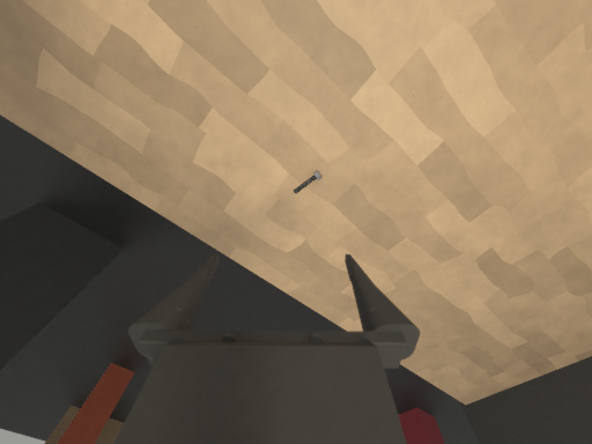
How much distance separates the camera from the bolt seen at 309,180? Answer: 386mm, roughly.
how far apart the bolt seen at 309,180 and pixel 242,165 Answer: Around 106mm.
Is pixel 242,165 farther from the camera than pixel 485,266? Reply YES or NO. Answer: NO
